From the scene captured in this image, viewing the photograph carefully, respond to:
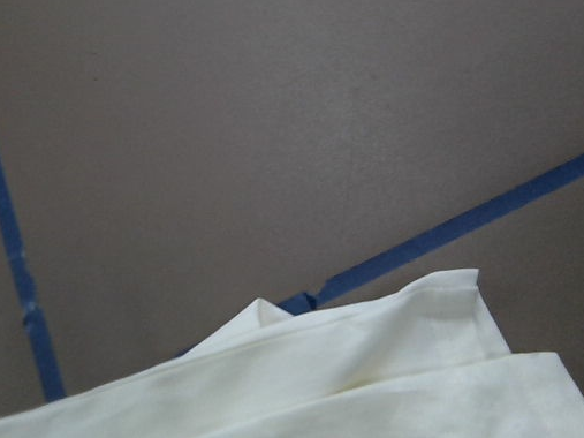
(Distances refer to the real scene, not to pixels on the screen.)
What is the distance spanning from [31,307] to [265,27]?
0.207 meters

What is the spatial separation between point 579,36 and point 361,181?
0.485ft

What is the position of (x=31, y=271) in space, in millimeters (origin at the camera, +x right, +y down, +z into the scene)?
(-136, 27, 276)

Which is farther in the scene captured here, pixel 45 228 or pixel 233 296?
pixel 45 228

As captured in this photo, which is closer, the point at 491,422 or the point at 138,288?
the point at 491,422

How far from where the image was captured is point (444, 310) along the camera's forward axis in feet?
0.769

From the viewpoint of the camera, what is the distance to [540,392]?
0.211 metres

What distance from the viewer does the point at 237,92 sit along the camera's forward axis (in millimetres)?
308

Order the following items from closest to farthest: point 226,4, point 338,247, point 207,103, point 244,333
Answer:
point 244,333 → point 338,247 → point 207,103 → point 226,4

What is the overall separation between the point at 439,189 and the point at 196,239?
12.5 centimetres

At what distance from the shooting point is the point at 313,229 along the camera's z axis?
265mm

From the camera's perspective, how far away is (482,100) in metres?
0.284

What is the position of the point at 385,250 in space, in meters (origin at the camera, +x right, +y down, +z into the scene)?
(0.045, 0.015, 0.256)

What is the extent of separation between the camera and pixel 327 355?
0.231m

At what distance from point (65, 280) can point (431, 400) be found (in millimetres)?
187

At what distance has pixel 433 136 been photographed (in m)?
0.279

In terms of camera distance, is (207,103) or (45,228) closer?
(45,228)

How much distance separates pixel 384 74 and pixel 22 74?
0.742 feet

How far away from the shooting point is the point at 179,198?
0.930ft

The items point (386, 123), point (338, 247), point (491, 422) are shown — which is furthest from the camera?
point (386, 123)

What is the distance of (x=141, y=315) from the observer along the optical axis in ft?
0.846

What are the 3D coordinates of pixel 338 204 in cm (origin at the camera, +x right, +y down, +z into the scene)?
(2.3, -0.7, 26.9)
